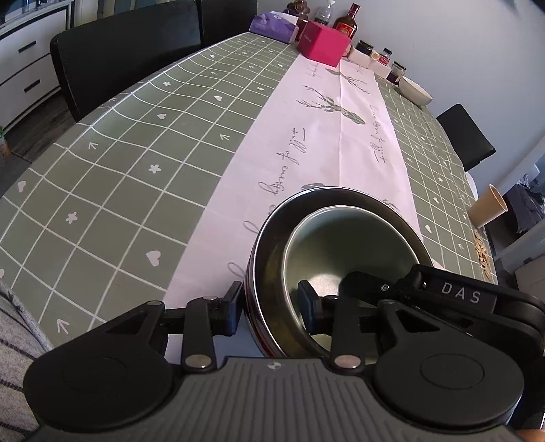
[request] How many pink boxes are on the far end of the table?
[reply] There is one pink box.
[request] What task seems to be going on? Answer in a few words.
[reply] Handling nested bowls with a gripper
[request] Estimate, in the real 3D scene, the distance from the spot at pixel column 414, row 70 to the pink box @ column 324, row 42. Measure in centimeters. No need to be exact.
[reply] Approx. 57 cm.
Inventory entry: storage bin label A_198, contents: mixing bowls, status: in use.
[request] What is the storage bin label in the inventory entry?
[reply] The storage bin label is A_198.
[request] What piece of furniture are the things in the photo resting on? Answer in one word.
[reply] Table
